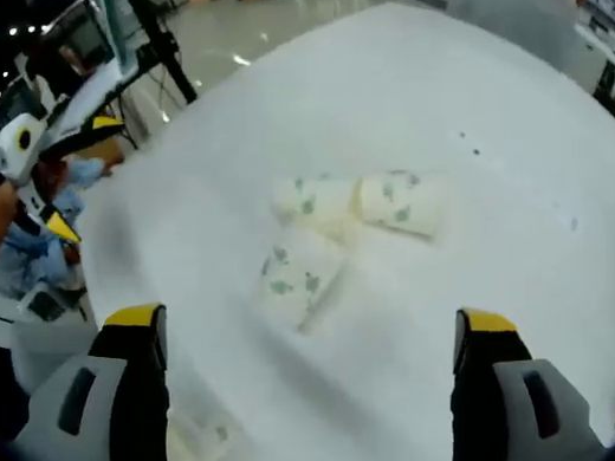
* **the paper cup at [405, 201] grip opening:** 0.056 m.
